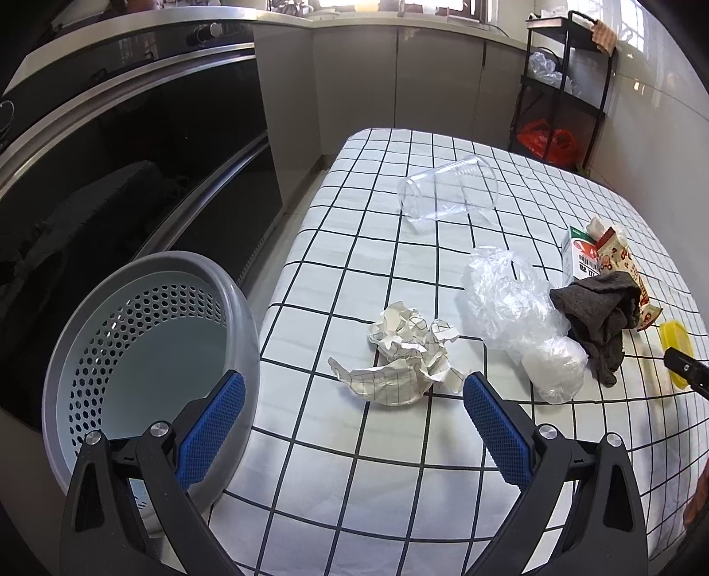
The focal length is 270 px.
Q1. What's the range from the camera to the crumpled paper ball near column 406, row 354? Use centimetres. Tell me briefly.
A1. 13.7 cm or so.

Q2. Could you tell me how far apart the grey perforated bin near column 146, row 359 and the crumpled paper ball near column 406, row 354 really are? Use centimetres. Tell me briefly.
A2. Roughly 34.0 cm.

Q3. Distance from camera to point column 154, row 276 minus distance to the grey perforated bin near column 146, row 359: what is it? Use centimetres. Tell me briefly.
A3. Close to -4.3 cm.

